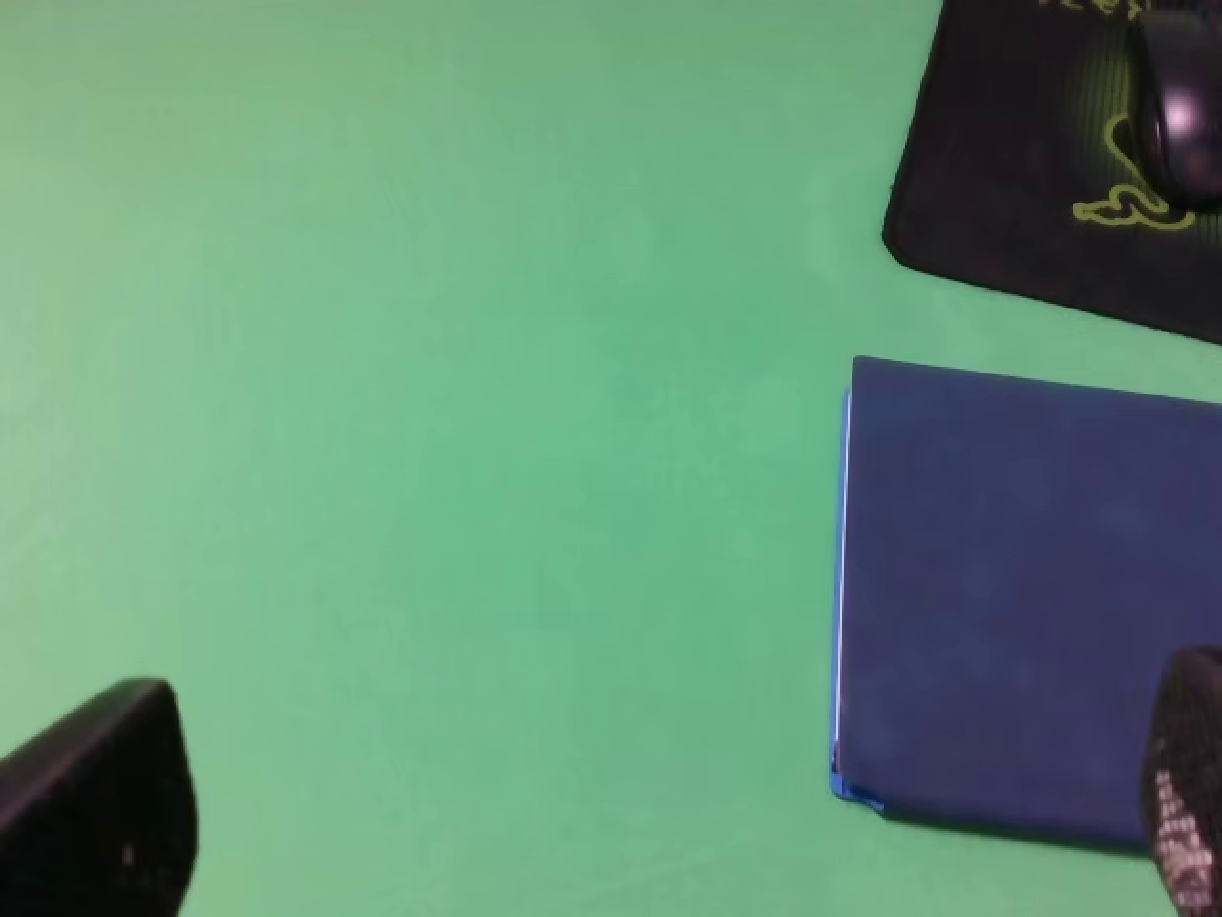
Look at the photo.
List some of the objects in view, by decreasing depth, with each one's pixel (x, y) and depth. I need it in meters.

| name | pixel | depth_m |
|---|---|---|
| black mouse pad | [1018, 174] | 0.491 |
| black computer mouse | [1175, 94] | 0.479 |
| dark blue book | [1022, 564] | 0.385 |

